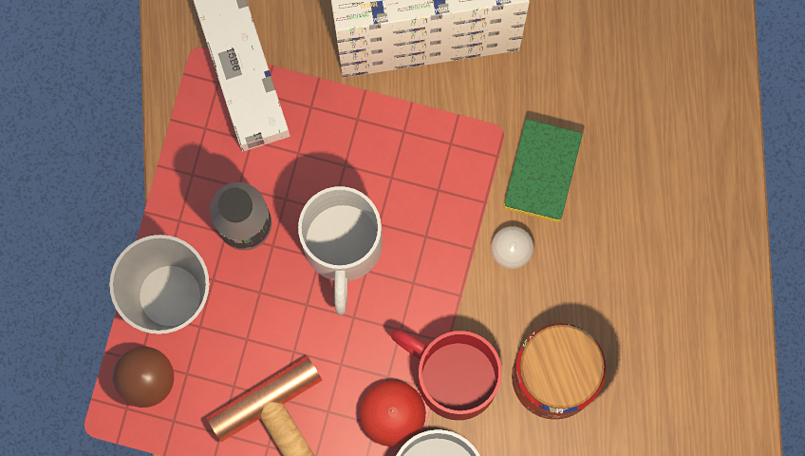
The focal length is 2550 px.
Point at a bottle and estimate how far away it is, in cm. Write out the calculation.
Pixel: (240, 216)
Endpoints: (216, 228), (265, 204)
Size in the image = √((265 - 216)² + (228 - 204)²) = 55 px
Real size ≈ 4.9 cm
Depth = focal length · real size / size in the image = 2550 · 4.9 / 55 = 227.2 cm
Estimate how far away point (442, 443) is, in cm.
237.2
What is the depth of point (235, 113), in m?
2.38
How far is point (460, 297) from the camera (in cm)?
239.4
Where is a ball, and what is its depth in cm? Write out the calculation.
Pixel: (512, 247)
Endpoints: (491, 247), (533, 247)
Size in the image = 533 - 491 = 42 px
Real size ≈ 3.9 cm
Depth = focal length · real size / size in the image = 2550 · 3.9 / 42 = 236.8 cm
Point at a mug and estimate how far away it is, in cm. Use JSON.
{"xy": [455, 372], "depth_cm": 238.1}
